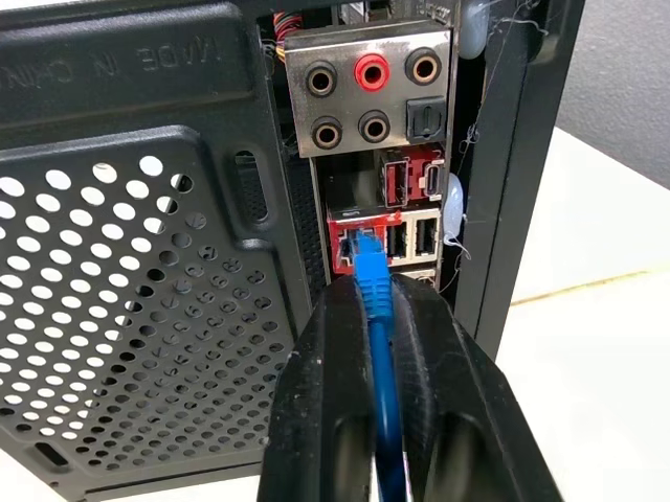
What is the distance between the camera and the point at (616, 322) in centimeters? Use a full sentence.
The estimated depth of the point at (616, 322) from the camera is 24.5 cm.

What is the distance between the camera and the plug at (366, 257) in centimeters? Use a full sentence.
From the lens, the plug at (366, 257) is about 10.2 cm away.

Does the USB sockets at (414, 237) fall at a range of less than 30 cm from the camera? Reply YES or NO.
YES

Depth-wise, how much farther is the point at (91, 428) than the point at (114, 306) in centimeters? Use a full sentence.
With the point at (114, 306) set to zero depth, the point at (91, 428) sits at 3.3 cm.

Check the photo: how much farther is the point at (108, 346) than the point at (384, 305) in centimeters? Use a full sentence.
The depth gap between the point at (384, 305) and the farther point at (108, 346) is 3.9 cm.

does the camera sit more than 6 cm from the point at (149, 96)
Reply YES or NO.
YES

Estimate the distance that separates the point at (149, 96) and the plug at (366, 257). [centimeters] Use a full sentence.
The distance separating the point at (149, 96) and the plug at (366, 257) is roughly 6.1 cm.

From where this photo was taken, how far away is the point at (363, 225) in centimeters? Use a full sentence.
Seen from the camera, the point at (363, 225) lies at a depth of 12.1 cm.

